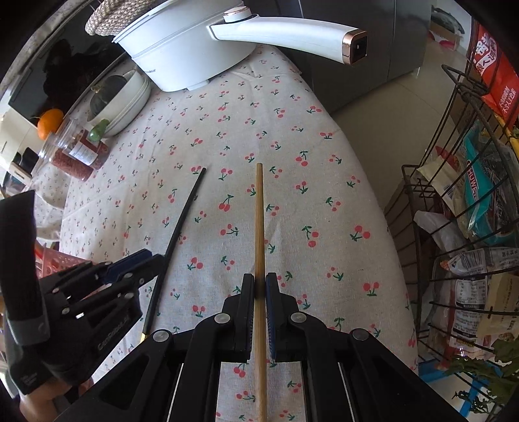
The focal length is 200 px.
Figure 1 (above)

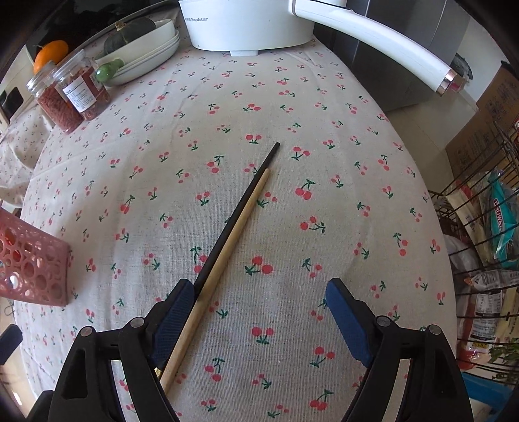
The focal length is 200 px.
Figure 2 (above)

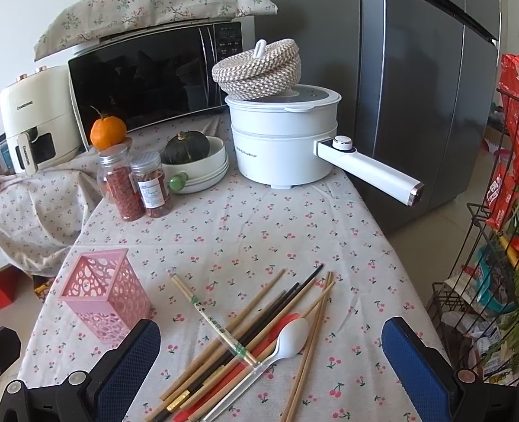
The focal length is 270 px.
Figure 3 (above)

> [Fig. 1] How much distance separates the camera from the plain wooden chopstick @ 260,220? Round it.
Roughly 14 cm.
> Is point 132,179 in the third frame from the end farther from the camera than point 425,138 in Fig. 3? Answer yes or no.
No.
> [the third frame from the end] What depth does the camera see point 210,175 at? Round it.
Roughly 21 cm.
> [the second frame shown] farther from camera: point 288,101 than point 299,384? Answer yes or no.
Yes.
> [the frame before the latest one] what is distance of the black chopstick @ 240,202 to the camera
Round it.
Roughly 14 cm.
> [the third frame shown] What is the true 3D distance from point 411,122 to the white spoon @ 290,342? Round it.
Roughly 62 cm.
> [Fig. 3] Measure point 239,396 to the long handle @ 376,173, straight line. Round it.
Roughly 36 cm.
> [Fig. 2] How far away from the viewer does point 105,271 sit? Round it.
Roughly 13 cm.
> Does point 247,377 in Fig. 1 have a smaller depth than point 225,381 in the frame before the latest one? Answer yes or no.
No.
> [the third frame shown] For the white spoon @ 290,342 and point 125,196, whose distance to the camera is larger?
Point 125,196.
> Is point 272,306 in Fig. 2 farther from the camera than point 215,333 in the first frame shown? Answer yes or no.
Yes.
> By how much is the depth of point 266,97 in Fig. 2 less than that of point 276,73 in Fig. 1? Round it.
5 cm.
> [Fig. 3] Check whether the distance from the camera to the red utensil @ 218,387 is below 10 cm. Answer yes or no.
No.
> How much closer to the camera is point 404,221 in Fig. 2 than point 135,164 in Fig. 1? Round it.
13 cm.
